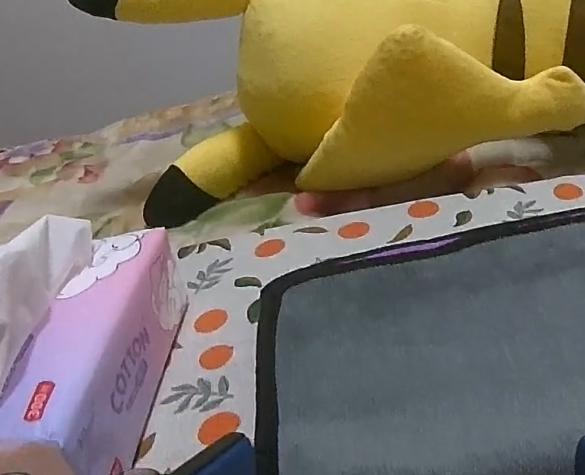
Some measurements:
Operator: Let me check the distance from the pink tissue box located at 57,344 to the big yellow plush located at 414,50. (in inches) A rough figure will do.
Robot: It comes to 11 in.
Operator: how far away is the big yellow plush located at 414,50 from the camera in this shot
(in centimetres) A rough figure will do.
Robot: About 36 cm from the camera.
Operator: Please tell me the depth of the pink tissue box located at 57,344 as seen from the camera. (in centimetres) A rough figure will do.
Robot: Around 24 cm.
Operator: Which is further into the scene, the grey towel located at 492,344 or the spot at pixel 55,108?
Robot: The spot at pixel 55,108, by depth.
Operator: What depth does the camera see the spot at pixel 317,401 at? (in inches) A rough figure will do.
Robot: I'd say 9 in.
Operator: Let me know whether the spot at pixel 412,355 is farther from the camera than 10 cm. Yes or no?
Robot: yes
